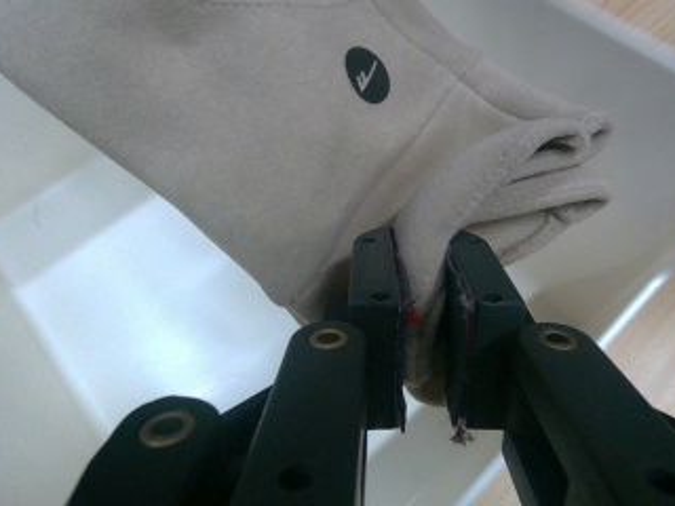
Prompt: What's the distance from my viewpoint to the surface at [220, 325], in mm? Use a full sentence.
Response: Looking through the camera, the surface at [220, 325] is about 243 mm away.

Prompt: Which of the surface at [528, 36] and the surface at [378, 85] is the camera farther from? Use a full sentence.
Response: Depth comparison of the surface at [528, 36] and the surface at [378, 85]: the farther is the surface at [528, 36].

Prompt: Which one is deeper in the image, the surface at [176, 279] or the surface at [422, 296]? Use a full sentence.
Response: Measured from the camera, the farther of the surface at [422, 296] and the surface at [176, 279] is the surface at [176, 279].

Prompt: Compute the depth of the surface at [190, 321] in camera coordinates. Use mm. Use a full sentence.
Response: As far as I can tell, the surface at [190, 321] is 247 mm from the camera.

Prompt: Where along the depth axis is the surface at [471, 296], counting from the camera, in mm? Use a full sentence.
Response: Relative to the camera, the surface at [471, 296] sits at a depth of 78 mm.

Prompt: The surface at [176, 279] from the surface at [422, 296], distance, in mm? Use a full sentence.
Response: The direct distance between the surface at [176, 279] and the surface at [422, 296] works out to 197 mm.

